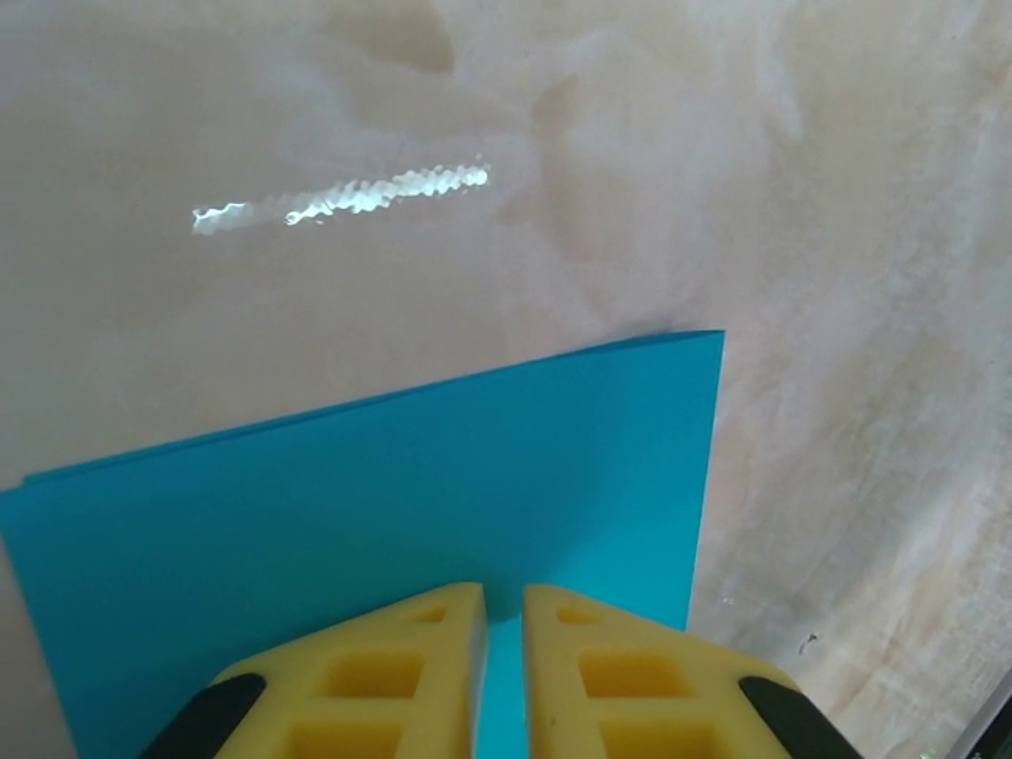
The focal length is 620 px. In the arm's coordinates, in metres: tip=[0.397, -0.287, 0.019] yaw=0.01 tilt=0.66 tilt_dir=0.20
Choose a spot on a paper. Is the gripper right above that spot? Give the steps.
Paper: pixel (394, 490)
Going straight down, the gripper lands at: (496, 607)
Error right in the image ≈ -0.016 m
Error up in the image ≈ 0.025 m
Image right, in the arm's axes = (cos(yaw), sin(yaw)) = (cos(0.01), sin(0.01)) = (1.000, 0.010)
Image up, in the arm's axes = (-sin(yaw), cos(yaw)) = (-0.010, 1.000)
Move = error right × image right + error up × image up = -0.016 × (1.000, 0.010) + 0.025 × (-0.010, 1.000) = (-0.016, 0.025) m
Goal = tip + move = (0.397, -0.287) + (-0.016, 0.025) = (0.381, -0.262) m
Distance to move = √((-0.016)² + 0.025²) = 0.030 m
Lined up (within 0.02 m)? 0.030 ≥ 0.02, so no
